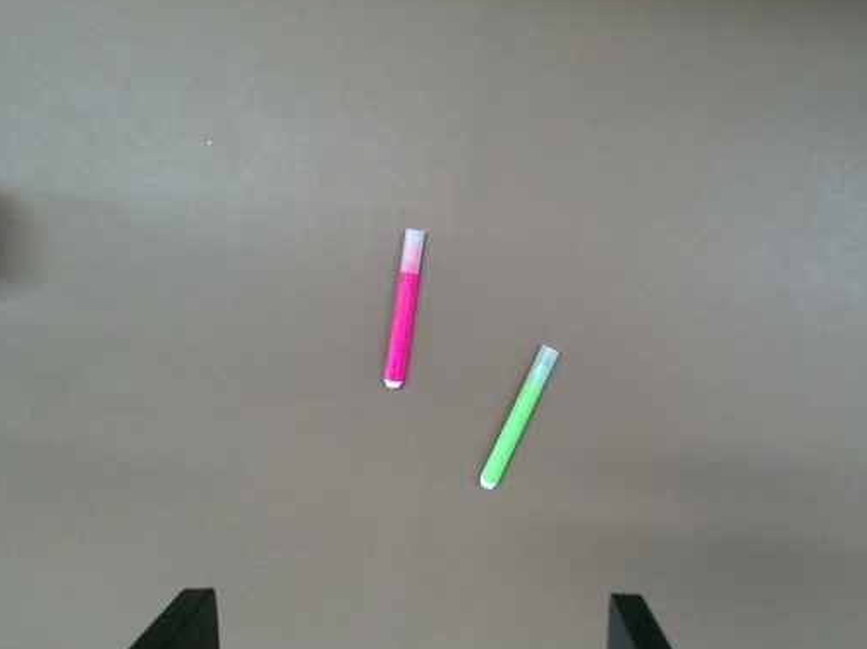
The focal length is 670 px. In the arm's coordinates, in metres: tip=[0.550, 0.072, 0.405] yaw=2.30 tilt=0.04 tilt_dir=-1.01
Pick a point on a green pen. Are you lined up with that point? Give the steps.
Green pen: pixel (521, 418)
Where the gripper would land: (464, 386)
Offset right in the image ~ 0.047 m
Offset up in the image ~ -0.027 m
Image right, in the arm's axes = (cos(yaw), sin(yaw)) = (cos(2.30), sin(2.30)) = (-0.666, 0.746)
Image up, in the arm's axes = (-sin(yaw), cos(yaw)) = (-0.746, -0.666)
Move = offset right * image right + offset up * image up = 0.047 * (-0.666, 0.746) + (-0.027) * (-0.746, -0.666) = (-0.011, 0.053) m
Goal = tip + move = (0.550, 0.072) + (-0.011, 0.053) = (0.539, 0.125) m
Distance to move = sqrt((-0.011)**2 + 0.053**2) = 0.054 m
Lined up (within 0.02 m)? 0.054 >= 0.02, so no
